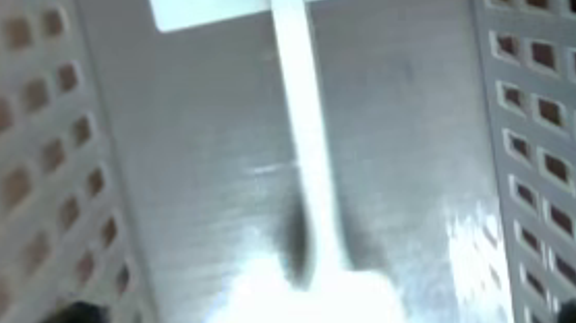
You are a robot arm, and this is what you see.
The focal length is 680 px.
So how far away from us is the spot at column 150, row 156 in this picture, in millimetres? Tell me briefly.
185 mm.
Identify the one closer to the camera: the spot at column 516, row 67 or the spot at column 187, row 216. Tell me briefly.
The spot at column 516, row 67, it seems.
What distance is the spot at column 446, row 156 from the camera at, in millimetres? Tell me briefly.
About 190 mm from the camera.
